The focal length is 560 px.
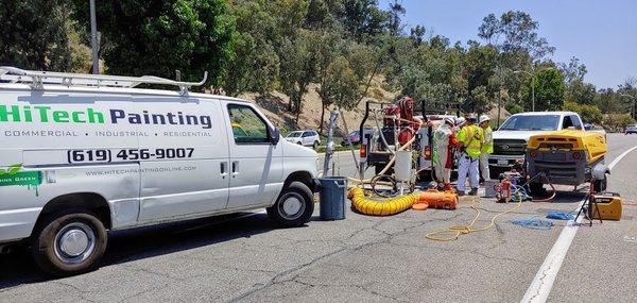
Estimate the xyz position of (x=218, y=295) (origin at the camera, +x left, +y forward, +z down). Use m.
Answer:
(0.98, 5.52, 1.41)

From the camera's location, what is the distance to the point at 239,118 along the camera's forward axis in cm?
821

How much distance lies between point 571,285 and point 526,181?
6.75m

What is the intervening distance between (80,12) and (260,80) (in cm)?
1706

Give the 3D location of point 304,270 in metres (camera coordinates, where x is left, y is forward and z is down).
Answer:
(0.16, 6.34, 1.34)

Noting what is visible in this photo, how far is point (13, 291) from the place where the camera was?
5742 millimetres

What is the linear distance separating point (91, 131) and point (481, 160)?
903 cm

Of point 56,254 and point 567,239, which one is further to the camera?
point 567,239

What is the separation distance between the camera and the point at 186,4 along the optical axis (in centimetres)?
2003

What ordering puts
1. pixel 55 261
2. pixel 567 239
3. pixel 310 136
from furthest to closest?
1. pixel 310 136
2. pixel 567 239
3. pixel 55 261

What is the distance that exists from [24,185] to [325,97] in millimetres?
41228

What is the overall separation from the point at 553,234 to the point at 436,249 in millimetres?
2047

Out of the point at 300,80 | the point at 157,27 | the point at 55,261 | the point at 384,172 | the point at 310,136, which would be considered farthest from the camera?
the point at 300,80

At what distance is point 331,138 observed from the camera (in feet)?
35.1

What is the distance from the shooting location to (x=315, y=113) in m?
54.9

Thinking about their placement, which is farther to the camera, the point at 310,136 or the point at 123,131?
the point at 310,136

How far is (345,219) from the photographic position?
31.0 feet

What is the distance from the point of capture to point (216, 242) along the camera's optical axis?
310 inches

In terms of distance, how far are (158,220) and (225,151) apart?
1321 millimetres

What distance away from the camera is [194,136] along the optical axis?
745 centimetres

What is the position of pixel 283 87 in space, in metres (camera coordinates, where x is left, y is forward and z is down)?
(2.78, 45.31, -5.14)

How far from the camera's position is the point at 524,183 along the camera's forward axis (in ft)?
39.3

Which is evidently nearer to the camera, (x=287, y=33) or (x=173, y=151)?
(x=173, y=151)
